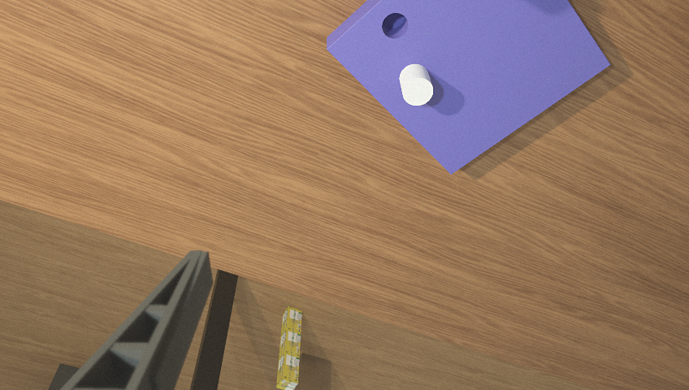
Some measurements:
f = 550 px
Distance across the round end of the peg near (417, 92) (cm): 3.0
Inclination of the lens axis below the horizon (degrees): 53
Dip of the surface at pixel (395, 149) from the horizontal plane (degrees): 0
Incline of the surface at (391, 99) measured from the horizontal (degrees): 0
